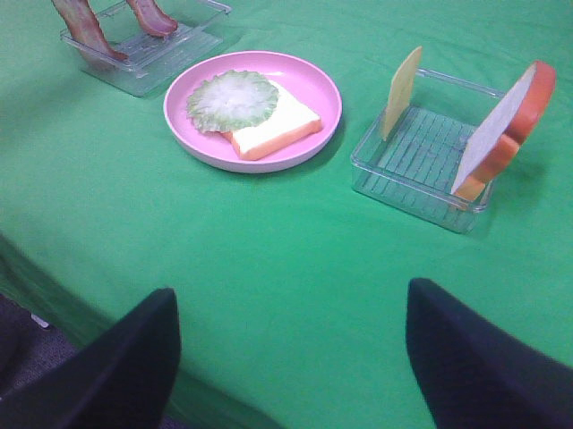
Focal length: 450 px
### Not the pixel distance, the real one: how far is the surface at (485,223) from the surface at (542,145)? Give it in millimetres.
154

### nearer the camera? the surface at (485,223) or the surface at (185,43)
surface at (485,223)

### Give an estimate of the distance between the surface at (94,247) and the surface at (260,120). Give it in millimetres.
220

### At what distance from the camera does the surface at (94,247) appear? Give it in millimetres.
422

### Distance from the surface at (185,43) to the surface at (478,169)? Give it in millimetres.
442

### What depth would a depth sensor at the camera report for the surface at (542,145)? Give it in millimetres.
526

